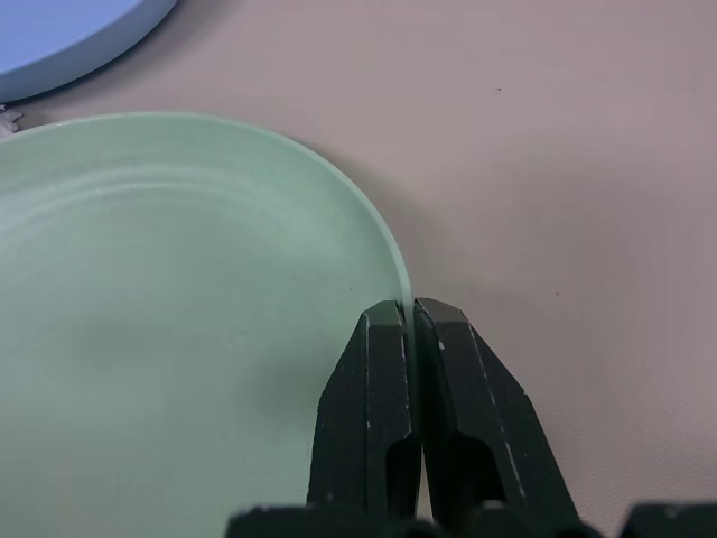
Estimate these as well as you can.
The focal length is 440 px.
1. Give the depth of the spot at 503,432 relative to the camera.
It's 0.063 m away.
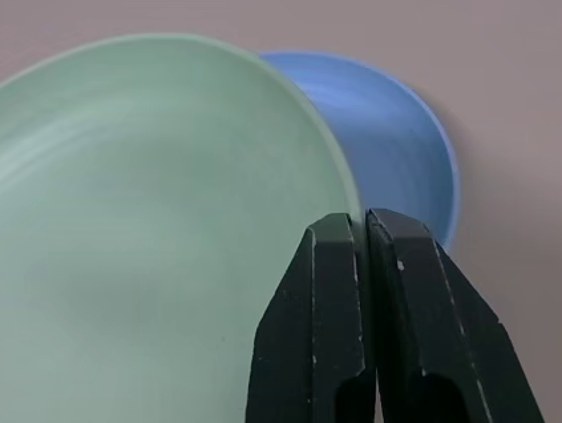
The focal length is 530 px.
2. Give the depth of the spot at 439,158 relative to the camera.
It's 0.234 m away.
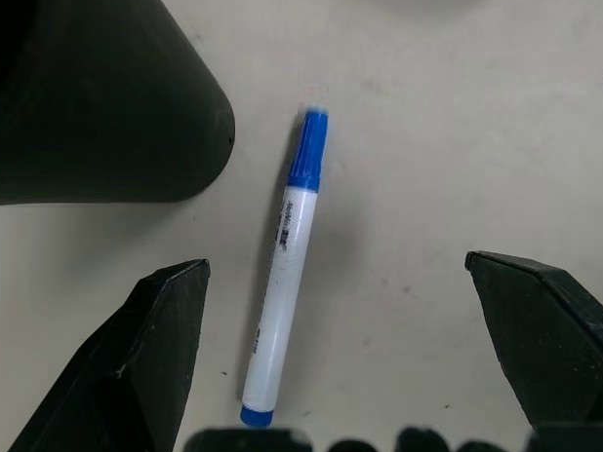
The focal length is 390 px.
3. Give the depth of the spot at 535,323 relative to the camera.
It's 0.077 m away.
